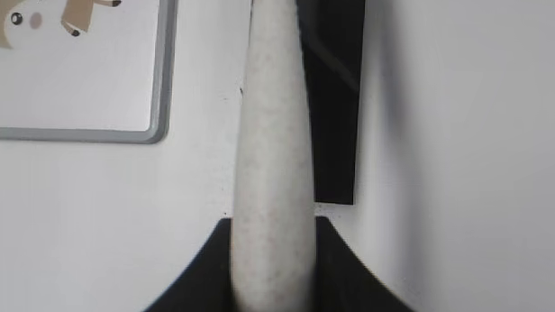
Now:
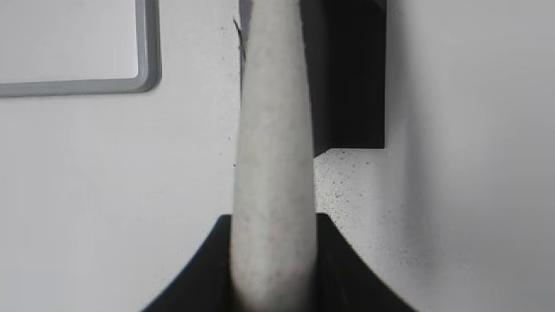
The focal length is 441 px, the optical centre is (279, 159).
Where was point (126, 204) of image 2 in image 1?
[122, 242]
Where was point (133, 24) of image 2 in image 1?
[150, 88]
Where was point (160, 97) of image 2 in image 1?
[165, 151]
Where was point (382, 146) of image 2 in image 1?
[351, 203]
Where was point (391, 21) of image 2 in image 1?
[363, 102]
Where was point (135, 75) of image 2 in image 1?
[146, 129]
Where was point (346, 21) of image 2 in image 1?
[326, 99]
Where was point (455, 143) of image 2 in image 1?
[412, 205]
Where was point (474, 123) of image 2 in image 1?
[427, 189]
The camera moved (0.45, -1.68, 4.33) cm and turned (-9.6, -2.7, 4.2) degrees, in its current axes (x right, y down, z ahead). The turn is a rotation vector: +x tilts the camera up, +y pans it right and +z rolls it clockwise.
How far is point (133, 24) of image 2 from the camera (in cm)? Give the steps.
Same point in image 1: (150, 88)
Lens distortion: small
Without the rotation = (150, 88) rotated by (9.6, 2.7, -4.2) degrees = (160, 20)
Shift in x = 160 - 133 = 27 px
Pixels from centre = 160 - 279 = -119 px
Depth = (focal length * move right - pixels from centre * move ahead) / shift = (441 * 0.45 - (-119) * 4.33) / 27 = (198.45 - (-515.27)) / 27 = 713.72 / 27 = 26.4 cm
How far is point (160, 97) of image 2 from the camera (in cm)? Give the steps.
Same point in image 1: (165, 151)
Lens distortion: small
Without the rotation = (165, 151) rotated by (9.6, 2.7, -4.2) degrees = (182, 84)
Shift in x = 182 - 160 = 22 px
Pixels from centre = 182 - 279 = -97 px
Depth = (focal length * move right - pixels from centre * move ahead) / shift = (441 * 0.45 - (-97) * 4.33) / 22 = (198.45 - (-420.01)) / 22 = 618.46 / 22 = 28.1 cm
